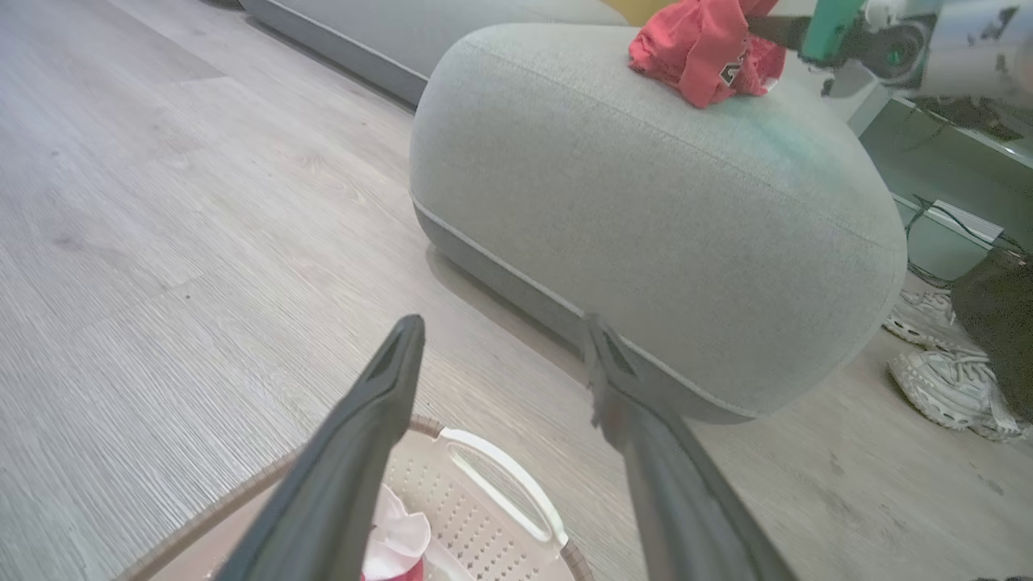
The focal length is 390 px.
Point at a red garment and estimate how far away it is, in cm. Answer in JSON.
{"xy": [694, 49], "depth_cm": 38.2}
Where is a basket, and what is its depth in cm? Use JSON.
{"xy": [500, 541], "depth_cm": 31.8}
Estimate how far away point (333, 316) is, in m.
0.549
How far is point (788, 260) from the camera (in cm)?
36.9
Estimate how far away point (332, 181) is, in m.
0.777
